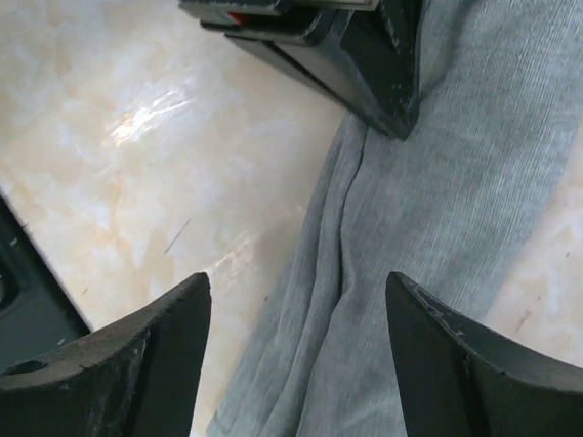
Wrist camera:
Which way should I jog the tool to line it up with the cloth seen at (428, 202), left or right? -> Right.
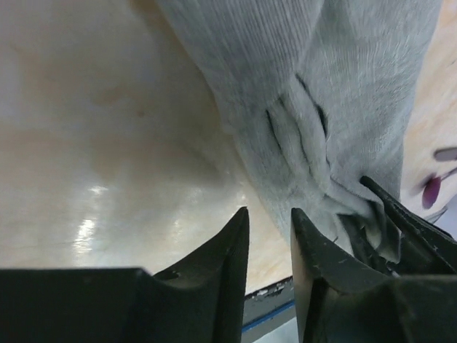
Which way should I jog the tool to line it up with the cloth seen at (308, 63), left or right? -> Right.
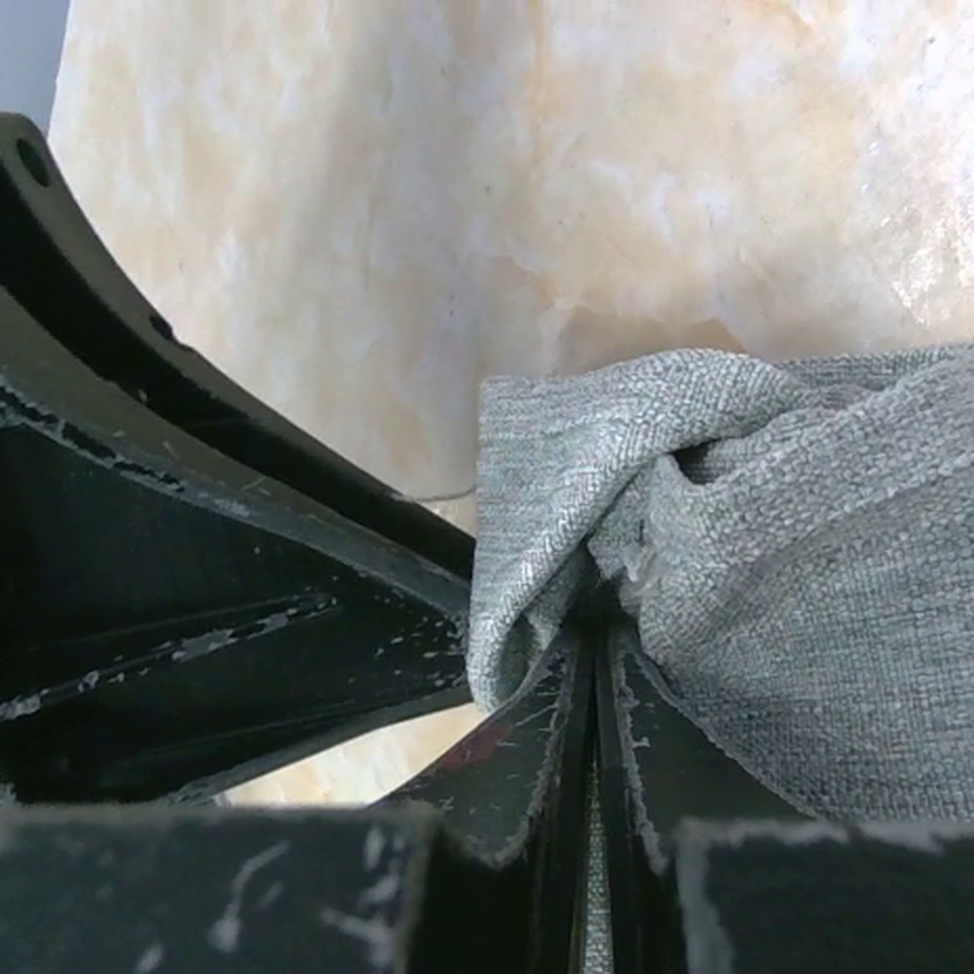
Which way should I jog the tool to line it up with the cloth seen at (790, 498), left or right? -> Right.
